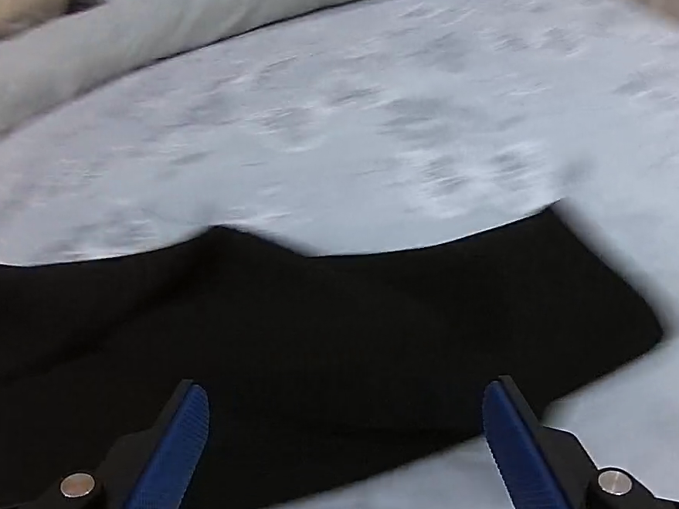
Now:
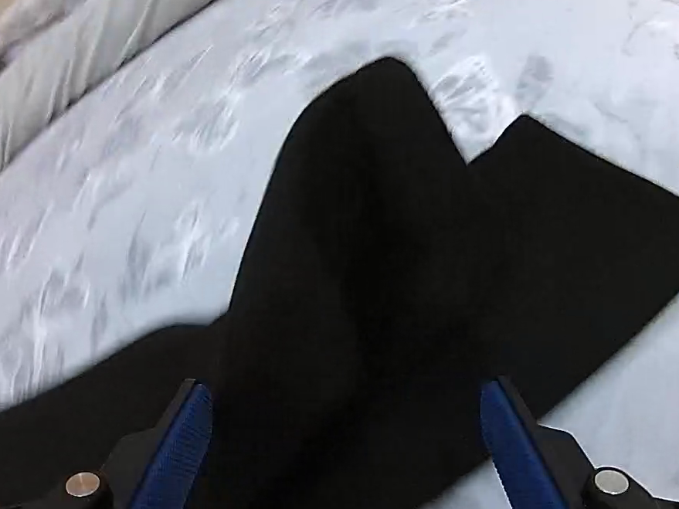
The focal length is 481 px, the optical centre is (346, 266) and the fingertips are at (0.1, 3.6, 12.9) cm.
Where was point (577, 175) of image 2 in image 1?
[578, 259]
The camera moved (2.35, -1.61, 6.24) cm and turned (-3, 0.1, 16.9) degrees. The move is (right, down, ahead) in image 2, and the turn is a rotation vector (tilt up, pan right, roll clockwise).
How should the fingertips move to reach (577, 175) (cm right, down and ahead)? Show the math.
In image 1: (578, 259)
Lens distortion: too large to triangulate
Depth by eye: about 19.1 cm
Right of the camera: about 10.1 cm
Down from the camera: about -4.0 cm
Offset = (right, down, depth) - fingertips = (10.1, -4.0, 19.1) - (0.1, 3.6, 12.9) = (10.0, -7.6, 6.2) cm
Between the fingers? no
